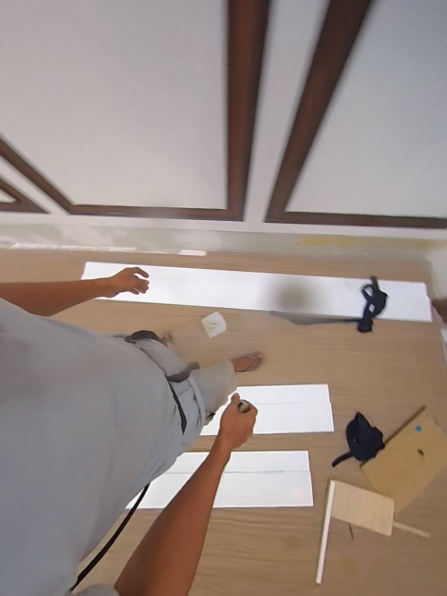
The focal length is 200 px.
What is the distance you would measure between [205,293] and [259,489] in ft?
3.917

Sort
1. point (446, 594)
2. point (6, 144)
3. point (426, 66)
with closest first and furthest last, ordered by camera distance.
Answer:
point (426, 66) → point (6, 144) → point (446, 594)

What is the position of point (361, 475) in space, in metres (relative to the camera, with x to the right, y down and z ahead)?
(0.787, 1.009, 1.152)

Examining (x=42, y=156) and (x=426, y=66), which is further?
(x=42, y=156)

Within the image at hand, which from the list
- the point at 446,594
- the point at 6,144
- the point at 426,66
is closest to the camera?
the point at 426,66

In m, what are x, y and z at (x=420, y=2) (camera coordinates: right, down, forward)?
(0.422, -0.632, 0.434)

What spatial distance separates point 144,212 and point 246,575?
6.573 ft

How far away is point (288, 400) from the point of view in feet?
4.129

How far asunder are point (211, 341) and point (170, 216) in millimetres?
813

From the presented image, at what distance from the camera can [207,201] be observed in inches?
39.48

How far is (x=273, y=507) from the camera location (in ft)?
3.716

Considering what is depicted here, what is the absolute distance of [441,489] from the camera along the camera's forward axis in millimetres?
1163

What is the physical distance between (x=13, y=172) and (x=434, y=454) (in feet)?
8.547

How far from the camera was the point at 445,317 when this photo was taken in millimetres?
1320

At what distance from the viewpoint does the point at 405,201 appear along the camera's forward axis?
940 millimetres

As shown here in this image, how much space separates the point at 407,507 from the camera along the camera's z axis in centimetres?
113.3

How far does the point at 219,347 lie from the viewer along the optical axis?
4.454ft

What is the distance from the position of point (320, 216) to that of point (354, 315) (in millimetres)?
741

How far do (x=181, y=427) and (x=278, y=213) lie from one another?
1049 millimetres

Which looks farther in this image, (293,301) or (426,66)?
(293,301)

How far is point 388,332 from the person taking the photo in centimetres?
137.4

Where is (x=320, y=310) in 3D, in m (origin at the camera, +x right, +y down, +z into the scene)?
(0.668, 0.083, 1.397)
